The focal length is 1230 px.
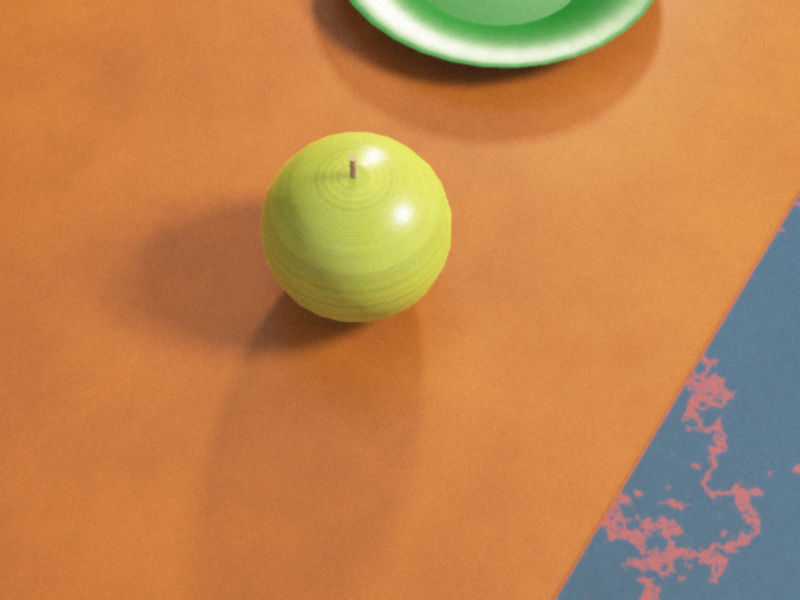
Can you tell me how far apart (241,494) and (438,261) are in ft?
0.353

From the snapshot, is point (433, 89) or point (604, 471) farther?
point (433, 89)

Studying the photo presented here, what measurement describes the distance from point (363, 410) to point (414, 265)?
0.060 meters

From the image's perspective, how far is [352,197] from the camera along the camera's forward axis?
418 mm

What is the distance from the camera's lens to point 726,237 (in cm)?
48.6

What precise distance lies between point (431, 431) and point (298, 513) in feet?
0.184

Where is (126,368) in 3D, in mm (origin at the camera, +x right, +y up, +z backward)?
(-102, -25, -455)

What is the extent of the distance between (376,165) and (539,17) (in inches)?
6.10

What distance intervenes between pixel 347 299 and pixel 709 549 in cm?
82.7

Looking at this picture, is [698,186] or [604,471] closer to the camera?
[604,471]

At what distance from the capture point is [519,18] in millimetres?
539

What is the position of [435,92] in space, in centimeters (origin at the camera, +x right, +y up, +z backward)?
(1.5, 8.9, -52.3)

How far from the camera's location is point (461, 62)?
1.679 feet

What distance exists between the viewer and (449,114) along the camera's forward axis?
1.695 ft

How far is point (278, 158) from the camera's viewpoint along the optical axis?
50.5 cm

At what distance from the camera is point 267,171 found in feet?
1.645

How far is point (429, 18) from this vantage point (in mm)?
531

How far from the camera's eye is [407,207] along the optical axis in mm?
421

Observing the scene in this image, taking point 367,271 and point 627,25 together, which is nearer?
point 367,271

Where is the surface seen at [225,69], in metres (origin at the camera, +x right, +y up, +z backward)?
(-0.075, 0.099, -0.529)

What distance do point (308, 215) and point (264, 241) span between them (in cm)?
2.7
